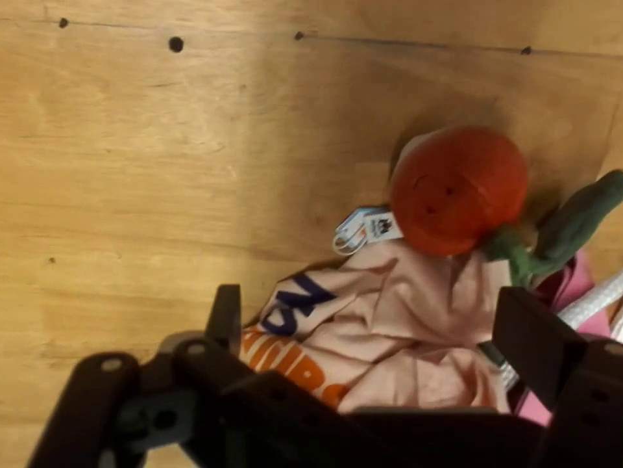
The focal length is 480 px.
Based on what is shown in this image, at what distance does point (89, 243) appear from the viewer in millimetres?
341

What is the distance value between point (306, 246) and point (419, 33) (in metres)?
0.160

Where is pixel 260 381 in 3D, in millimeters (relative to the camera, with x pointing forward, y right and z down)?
(94, -10, 29)

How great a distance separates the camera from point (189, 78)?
0.306 metres

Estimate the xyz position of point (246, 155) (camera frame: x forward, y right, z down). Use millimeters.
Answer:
(326, -45, -54)

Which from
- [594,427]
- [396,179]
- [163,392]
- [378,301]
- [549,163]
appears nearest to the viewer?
[594,427]

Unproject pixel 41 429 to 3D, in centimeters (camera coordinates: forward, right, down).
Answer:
(39.6, -23.4, 16.9)

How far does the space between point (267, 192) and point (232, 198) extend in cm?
2.5

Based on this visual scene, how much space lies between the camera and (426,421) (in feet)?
0.311

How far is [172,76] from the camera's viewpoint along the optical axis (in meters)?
0.305

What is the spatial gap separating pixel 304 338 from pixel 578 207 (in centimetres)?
19.3

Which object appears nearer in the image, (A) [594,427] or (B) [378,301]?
(A) [594,427]

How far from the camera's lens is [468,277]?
0.977 feet

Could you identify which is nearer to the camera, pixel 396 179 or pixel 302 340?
pixel 396 179

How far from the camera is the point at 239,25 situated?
0.297m

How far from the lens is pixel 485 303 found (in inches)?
10.78

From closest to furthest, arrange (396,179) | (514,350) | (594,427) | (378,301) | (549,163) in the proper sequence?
(594,427) < (514,350) < (396,179) < (378,301) < (549,163)

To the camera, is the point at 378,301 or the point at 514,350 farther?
the point at 378,301

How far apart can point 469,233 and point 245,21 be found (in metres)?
0.188

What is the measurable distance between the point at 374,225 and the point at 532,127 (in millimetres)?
123

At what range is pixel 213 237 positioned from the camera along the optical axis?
34.5 cm

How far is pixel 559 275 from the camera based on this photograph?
32.0 cm

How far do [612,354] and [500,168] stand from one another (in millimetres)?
170
